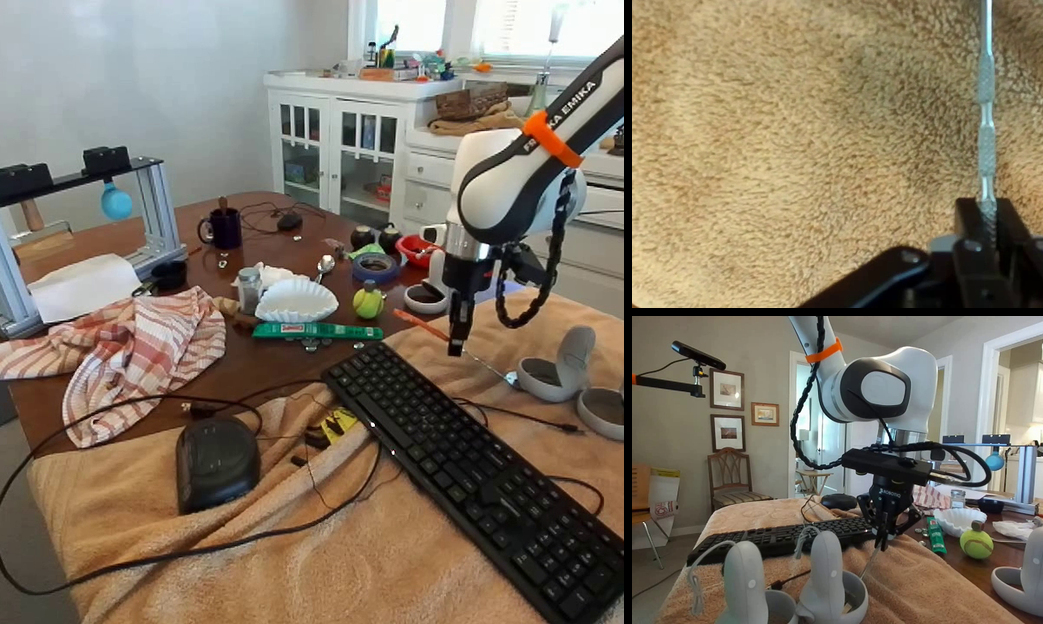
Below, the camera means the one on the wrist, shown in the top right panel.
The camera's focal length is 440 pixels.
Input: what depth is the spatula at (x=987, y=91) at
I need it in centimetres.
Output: Looking through the camera, the spatula at (x=987, y=91) is about 15.8 cm away.
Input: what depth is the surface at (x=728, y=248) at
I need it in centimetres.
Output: Looking through the camera, the surface at (x=728, y=248) is about 20.6 cm away.
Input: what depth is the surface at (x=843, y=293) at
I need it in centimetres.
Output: Looking through the camera, the surface at (x=843, y=293) is about 10.3 cm away.
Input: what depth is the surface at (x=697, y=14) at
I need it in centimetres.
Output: Looking through the camera, the surface at (x=697, y=14) is about 17.6 cm away.
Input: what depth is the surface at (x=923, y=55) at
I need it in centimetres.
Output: Looking through the camera, the surface at (x=923, y=55) is about 17.8 cm away.
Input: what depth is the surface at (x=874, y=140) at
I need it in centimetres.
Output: Looking through the camera, the surface at (x=874, y=140) is about 19.0 cm away.
